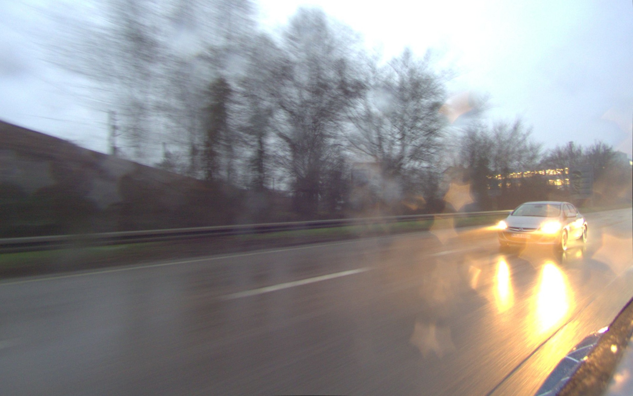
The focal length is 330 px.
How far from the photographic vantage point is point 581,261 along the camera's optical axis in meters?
7.88

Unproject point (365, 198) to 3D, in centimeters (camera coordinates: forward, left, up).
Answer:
(2000, -325, -24)

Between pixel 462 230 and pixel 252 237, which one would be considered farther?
pixel 462 230

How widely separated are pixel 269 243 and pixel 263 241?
26 cm

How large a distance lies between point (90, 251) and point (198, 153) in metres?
4.96

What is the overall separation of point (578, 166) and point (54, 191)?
5536cm

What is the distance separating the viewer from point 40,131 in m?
19.5

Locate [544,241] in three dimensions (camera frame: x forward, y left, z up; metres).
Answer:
(9.65, -6.86, -1.33)

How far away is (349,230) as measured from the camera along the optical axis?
14532 millimetres

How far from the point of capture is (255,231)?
11058 mm

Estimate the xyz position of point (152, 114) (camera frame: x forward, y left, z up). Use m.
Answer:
(10.37, 5.06, 2.44)

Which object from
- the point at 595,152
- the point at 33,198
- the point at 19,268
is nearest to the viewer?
the point at 19,268

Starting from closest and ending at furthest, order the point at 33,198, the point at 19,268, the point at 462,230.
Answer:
1. the point at 19,268
2. the point at 33,198
3. the point at 462,230

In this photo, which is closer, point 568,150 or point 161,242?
point 161,242

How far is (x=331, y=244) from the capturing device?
1112cm

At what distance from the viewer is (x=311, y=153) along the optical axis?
16.9 metres

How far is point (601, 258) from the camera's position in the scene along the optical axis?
8198 mm

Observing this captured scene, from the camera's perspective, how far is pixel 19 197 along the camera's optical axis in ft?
29.6

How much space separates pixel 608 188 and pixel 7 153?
3291 inches

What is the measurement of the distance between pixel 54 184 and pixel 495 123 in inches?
1540

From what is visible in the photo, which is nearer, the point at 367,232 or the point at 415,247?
the point at 415,247

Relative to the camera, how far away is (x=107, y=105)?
9427 millimetres

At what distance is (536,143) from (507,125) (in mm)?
7769
